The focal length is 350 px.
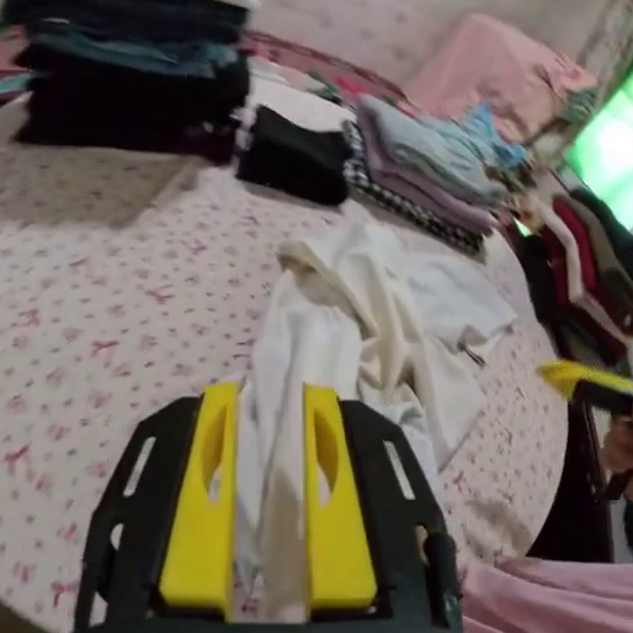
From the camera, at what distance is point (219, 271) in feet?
1.343

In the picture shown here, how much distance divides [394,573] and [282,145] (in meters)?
0.575

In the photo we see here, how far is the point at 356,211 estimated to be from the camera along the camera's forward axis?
2.087ft

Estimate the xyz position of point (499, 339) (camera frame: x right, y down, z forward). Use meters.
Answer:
(0.340, 0.029, 0.605)

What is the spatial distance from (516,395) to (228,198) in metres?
0.557

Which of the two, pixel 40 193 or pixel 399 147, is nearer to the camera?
pixel 40 193

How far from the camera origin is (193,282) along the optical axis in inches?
15.13

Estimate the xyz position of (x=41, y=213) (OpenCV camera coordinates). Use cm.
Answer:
(-34.4, -15.3, 35.5)

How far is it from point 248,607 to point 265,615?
0.016m

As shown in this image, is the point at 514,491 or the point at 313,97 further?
the point at 313,97

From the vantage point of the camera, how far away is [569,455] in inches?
22.04

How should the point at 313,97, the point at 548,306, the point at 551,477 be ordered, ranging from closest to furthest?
the point at 551,477, the point at 548,306, the point at 313,97

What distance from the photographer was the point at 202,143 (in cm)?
53.3

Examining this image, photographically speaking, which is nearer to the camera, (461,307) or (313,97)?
(461,307)

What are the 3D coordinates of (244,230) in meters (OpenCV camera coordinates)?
(-0.097, -0.121, 0.475)

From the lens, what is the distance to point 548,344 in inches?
28.03

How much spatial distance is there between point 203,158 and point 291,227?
20.3 centimetres

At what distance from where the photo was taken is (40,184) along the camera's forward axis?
1.259 feet

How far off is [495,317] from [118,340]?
64.1 centimetres

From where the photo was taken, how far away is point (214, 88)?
0.475m

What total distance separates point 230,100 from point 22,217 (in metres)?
0.354

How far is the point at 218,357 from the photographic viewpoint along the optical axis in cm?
33.7

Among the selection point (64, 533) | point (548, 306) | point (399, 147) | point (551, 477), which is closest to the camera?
point (64, 533)
